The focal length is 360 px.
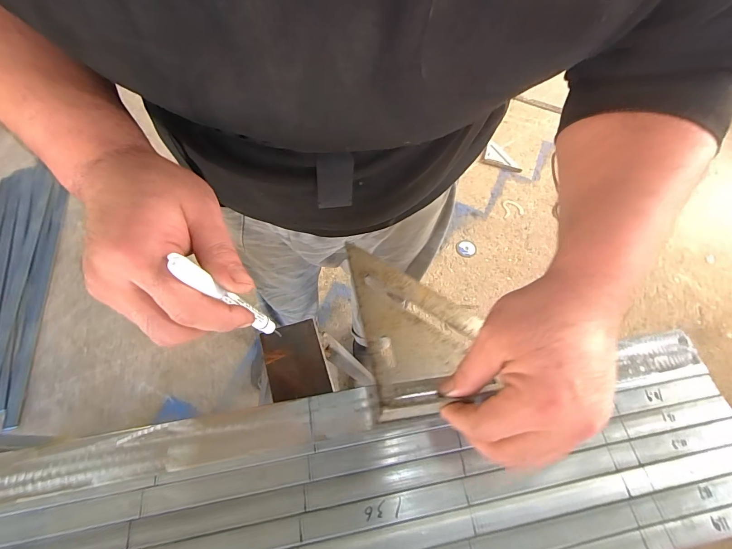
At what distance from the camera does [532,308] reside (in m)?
0.23

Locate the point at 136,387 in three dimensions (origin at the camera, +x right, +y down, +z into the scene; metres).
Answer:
(-0.724, 0.357, 1.126)

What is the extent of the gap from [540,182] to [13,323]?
2.12m

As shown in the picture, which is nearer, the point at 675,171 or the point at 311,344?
the point at 675,171

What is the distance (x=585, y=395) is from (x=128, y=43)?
0.33 m

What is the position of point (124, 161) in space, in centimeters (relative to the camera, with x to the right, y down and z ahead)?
(-15.3, -7.1, 22.6)

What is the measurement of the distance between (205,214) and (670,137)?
32.3cm

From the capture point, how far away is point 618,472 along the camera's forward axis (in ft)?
1.01

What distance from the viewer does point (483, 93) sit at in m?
0.22

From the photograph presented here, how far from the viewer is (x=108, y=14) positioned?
0.19m

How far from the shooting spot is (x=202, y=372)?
1.16 m

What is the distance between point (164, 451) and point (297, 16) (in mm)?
324

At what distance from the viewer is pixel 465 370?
26.5 cm

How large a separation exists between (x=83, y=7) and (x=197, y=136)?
12.0cm

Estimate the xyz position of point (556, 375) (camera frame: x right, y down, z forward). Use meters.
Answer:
(0.113, 0.060, 0.212)

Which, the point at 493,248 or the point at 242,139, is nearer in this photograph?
the point at 242,139

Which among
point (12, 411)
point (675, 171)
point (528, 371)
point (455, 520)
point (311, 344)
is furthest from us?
point (12, 411)

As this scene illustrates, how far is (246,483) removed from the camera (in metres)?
0.29

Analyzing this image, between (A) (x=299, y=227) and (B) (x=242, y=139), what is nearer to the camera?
(B) (x=242, y=139)

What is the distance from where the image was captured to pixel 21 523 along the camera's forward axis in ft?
0.89

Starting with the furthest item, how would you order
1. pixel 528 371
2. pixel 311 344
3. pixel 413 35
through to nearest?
pixel 311 344 > pixel 528 371 > pixel 413 35

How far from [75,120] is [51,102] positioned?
0.056 feet

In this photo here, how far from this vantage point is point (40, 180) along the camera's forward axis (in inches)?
57.02
